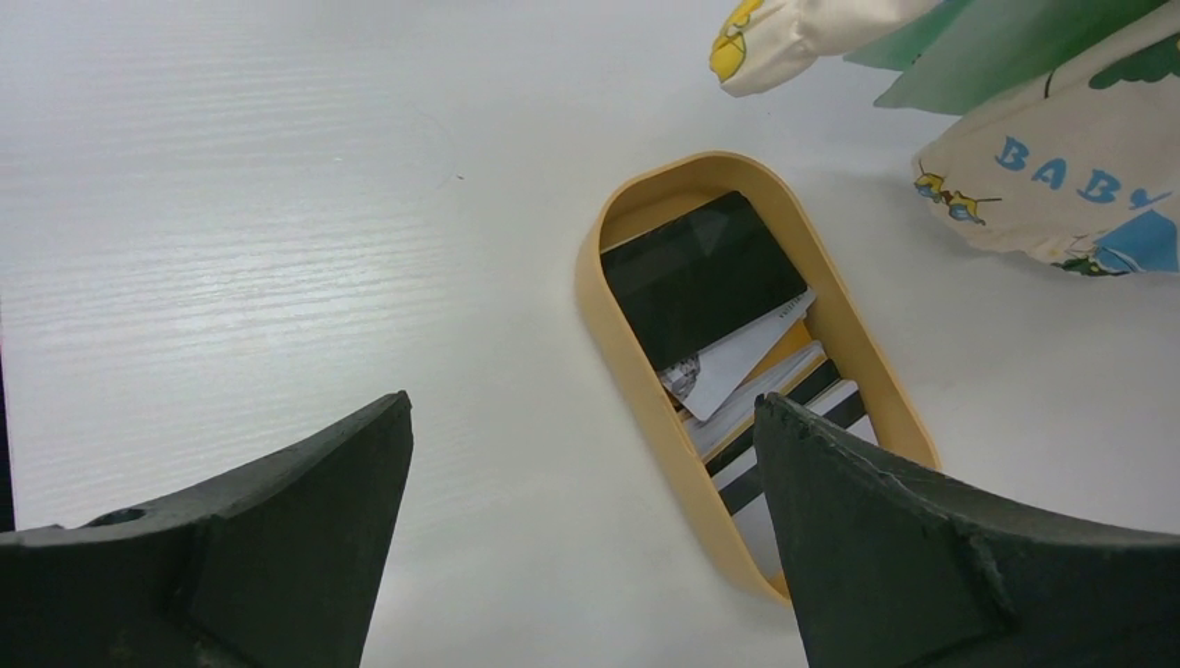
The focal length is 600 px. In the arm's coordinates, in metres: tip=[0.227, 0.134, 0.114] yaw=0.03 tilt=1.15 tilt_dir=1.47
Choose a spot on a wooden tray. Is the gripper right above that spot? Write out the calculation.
Wooden tray: at (682, 187)
Going straight down, the gripper lands at: (510, 438)
Gap right in the image ≈ 0.068 m
Gap up in the image ≈ 0.110 m
Image right, in the arm's axes = (cos(yaw), sin(yaw)) = (cos(0.03), sin(0.03)) = (1.000, 0.030)
Image up, in the arm's axes = (-sin(yaw), cos(yaw)) = (-0.030, 1.000)
Move = gap right × image right + gap up × image up = 0.068 × (1.000, 0.030) + 0.110 × (-0.030, 1.000) = (0.065, 0.112) m
Goal = tip + move = (0.227, 0.134) + (0.065, 0.112) = (0.292, 0.246) m
Length of the move = √(0.065² + 0.112²) = 0.129 m
Lined up (within 0.02 m)? 0.129 ≥ 0.02, so no
